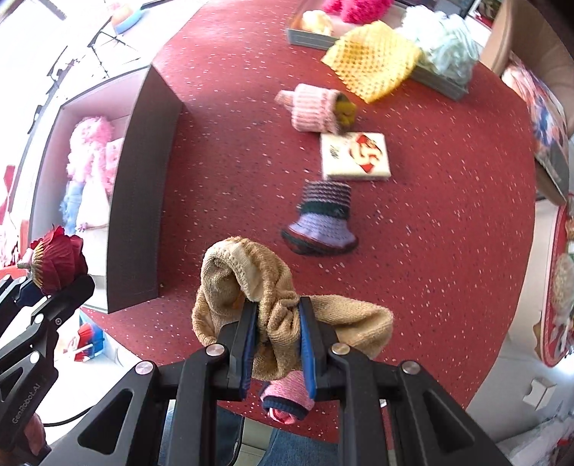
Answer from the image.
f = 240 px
between the spot at (362, 170) and the sock @ (270, 291) which is further from camera
The spot at (362, 170) is further away.
between the spot at (448, 351) and the spot at (118, 194) which is further from camera
The spot at (448, 351) is further away.
between the spot at (300, 407) and the spot at (170, 284) which is further from camera
The spot at (170, 284) is further away.
Report the depth value at the spot at (88, 149).
I'd estimate 8.4 in.
Find the distance between the spot at (384, 297) and the camera.
Estimated at 9.7 in.
